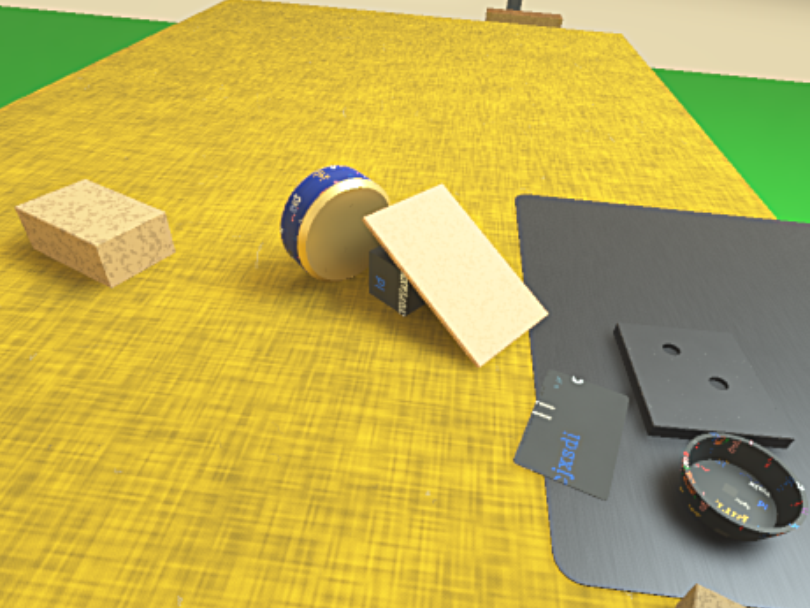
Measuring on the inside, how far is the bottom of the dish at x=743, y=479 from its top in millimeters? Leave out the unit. 16
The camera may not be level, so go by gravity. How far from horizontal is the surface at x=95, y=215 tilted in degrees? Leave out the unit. 0
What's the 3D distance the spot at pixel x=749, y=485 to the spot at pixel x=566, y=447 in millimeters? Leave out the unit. 100
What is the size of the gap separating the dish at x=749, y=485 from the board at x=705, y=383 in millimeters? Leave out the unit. 12
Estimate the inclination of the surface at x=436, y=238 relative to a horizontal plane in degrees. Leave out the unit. 28
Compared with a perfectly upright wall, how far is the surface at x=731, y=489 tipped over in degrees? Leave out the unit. 90
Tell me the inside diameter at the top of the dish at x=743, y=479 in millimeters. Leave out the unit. 56
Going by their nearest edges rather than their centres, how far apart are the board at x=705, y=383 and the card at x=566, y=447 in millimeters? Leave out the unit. 5
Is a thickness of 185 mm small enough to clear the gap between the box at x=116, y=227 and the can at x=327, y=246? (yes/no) No.
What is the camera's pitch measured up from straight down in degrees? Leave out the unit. 52
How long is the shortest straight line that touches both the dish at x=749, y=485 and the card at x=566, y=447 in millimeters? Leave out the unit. 33
